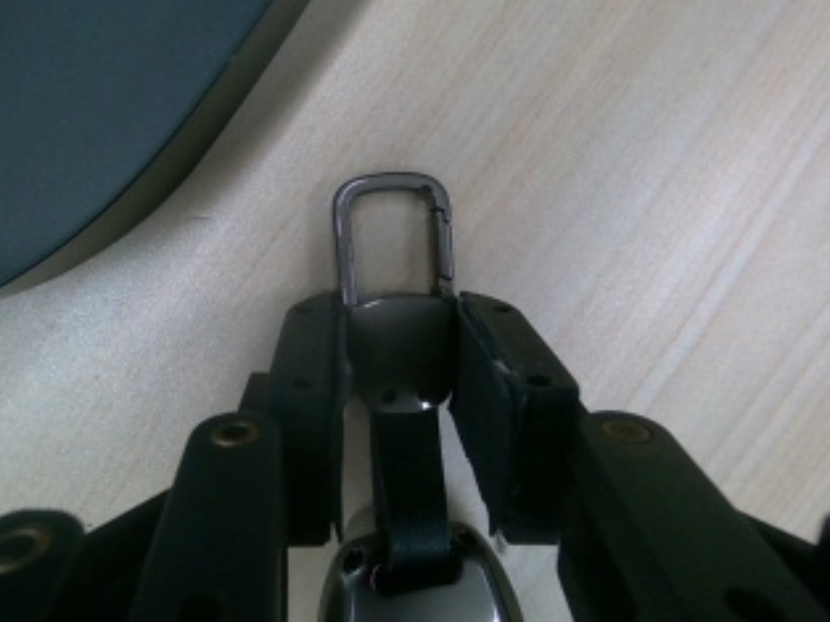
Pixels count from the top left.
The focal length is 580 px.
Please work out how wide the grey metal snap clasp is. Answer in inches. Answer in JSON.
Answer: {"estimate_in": 0.8}
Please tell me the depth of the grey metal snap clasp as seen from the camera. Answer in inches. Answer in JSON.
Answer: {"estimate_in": 4.3}
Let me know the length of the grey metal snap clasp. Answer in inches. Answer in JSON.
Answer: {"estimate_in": 1.7}
